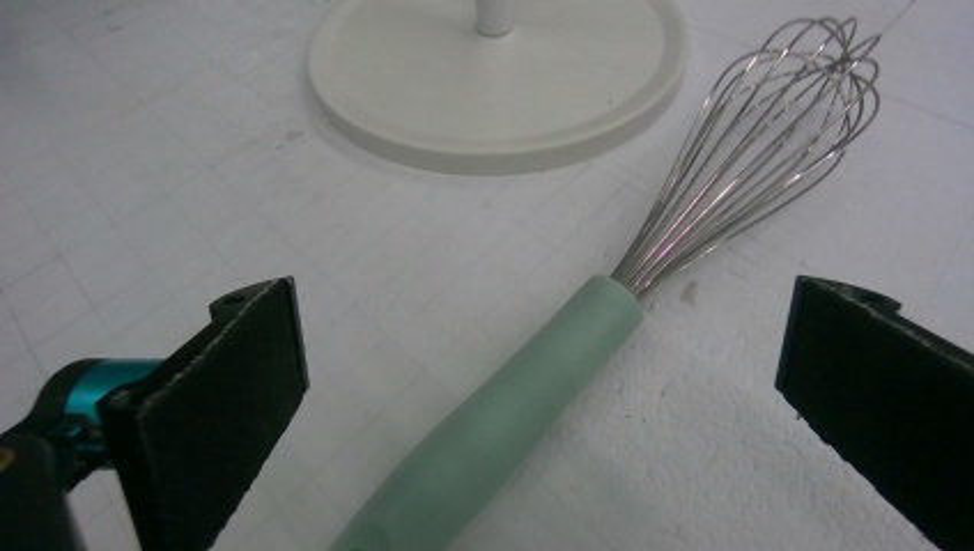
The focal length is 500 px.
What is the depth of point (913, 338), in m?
0.066
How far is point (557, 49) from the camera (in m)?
0.260
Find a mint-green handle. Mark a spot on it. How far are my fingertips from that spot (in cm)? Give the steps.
Where the fingertips would meet: at (525, 304), depth ≈ 11.2 cm
Mint-green handle: at (444, 480), depth ≈ 12.9 cm
Ahead = object depth − fingertip depth = 12.9 − 11.2 = 1.7 cm
Right of the fingertips ≈ -2.0 cm
Down from the fingertips ≈ 4.7 cm
Straight-line distance = √(ahead² + right² + down²) = √(1.7² + (-2.0)² + 4.7²) = 5.4 cm
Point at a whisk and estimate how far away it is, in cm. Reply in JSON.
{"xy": [793, 99], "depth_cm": 24.0}
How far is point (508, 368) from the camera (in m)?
0.147
